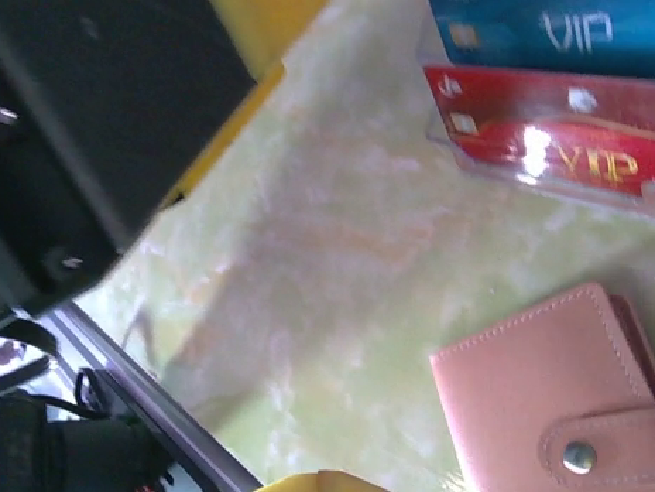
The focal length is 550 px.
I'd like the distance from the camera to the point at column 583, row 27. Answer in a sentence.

The range from the camera to the point at column 583, row 27 is 17 centimetres.

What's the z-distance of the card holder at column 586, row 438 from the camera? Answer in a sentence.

The camera is separated from the card holder at column 586, row 438 by 18 centimetres.

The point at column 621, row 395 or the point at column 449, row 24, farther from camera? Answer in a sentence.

Of the two, the point at column 621, row 395 and the point at column 449, row 24, the farther is the point at column 449, row 24.

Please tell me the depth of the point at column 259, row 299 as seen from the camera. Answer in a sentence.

Relative to the camera, the point at column 259, row 299 sits at a depth of 34 centimetres.

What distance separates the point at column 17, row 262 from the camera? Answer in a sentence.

In this image, the depth of the point at column 17, row 262 is roughly 9 centimetres.

